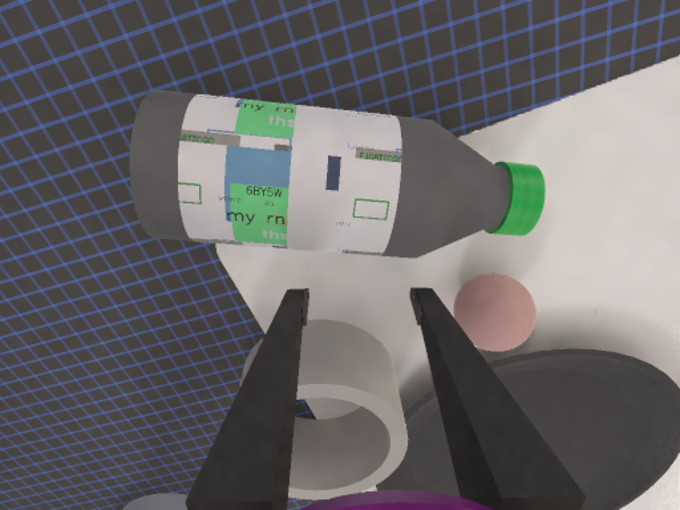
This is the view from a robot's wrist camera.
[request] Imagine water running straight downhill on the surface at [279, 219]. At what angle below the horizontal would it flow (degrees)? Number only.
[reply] 12
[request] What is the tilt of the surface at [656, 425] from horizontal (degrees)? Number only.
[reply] 24
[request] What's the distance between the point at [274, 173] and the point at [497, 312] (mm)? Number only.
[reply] 123
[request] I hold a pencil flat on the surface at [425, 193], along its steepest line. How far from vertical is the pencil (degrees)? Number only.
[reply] 72
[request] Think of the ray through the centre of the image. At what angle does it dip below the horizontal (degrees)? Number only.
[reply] 61
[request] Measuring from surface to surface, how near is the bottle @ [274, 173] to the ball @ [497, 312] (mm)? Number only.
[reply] 30
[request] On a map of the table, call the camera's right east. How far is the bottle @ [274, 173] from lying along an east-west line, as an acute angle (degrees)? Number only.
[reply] 6
